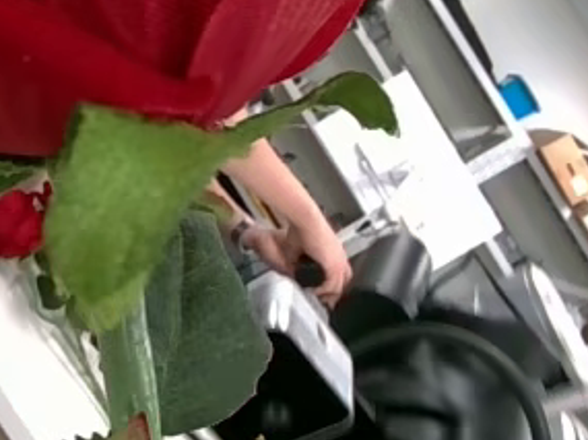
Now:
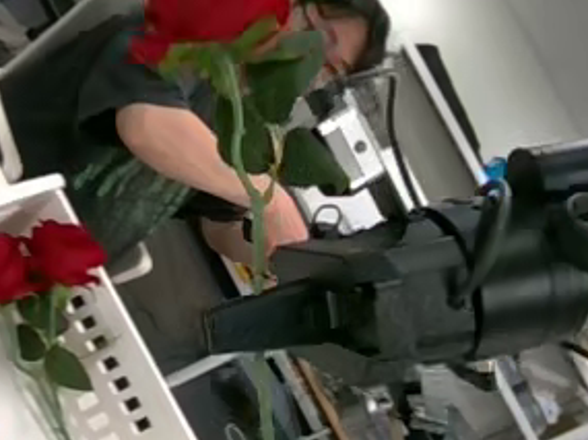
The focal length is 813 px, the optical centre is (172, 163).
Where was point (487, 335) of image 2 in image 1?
moved
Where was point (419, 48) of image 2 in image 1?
out of view
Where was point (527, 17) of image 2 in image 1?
out of view
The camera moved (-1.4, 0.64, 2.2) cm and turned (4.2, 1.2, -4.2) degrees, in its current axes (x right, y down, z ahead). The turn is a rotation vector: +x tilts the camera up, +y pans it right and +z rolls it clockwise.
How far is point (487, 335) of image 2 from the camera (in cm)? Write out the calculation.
In image 1: it moved, so can't triangulate
Estimated depth: about 41.0 cm
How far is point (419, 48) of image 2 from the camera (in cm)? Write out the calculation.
In image 1: out of view, so can't triangulate
Estimated depth: about 562.3 cm
